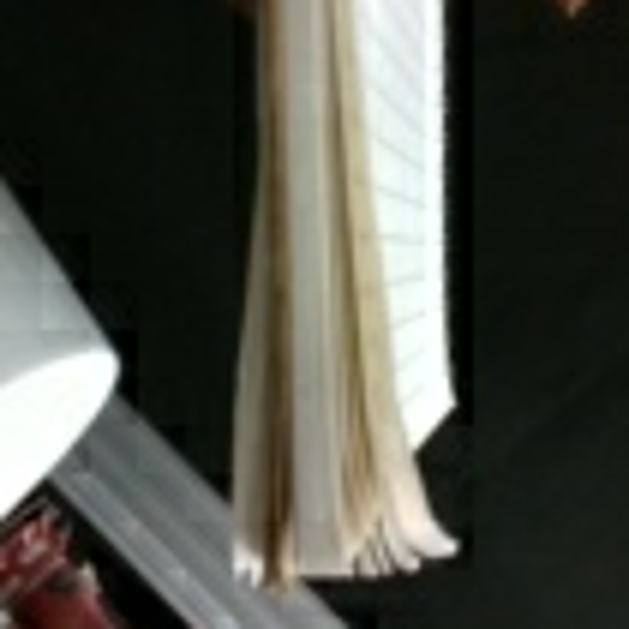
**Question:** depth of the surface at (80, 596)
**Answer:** 155.2 centimeters

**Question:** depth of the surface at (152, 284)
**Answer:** 64.1 centimeters

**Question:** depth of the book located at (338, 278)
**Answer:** 10.8 centimeters

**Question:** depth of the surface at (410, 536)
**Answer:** 11.4 centimeters

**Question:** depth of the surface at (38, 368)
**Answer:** 20.1 centimeters

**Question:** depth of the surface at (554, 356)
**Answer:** 53.9 centimeters

